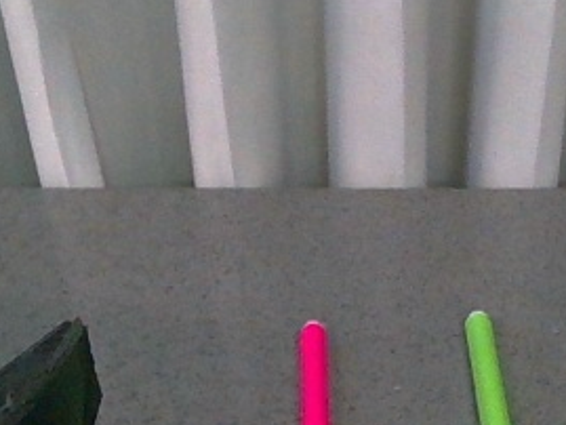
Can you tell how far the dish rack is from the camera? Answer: No dish rack in view, so I can't say.
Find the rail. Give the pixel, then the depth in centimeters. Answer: I don't see any rail in this image.
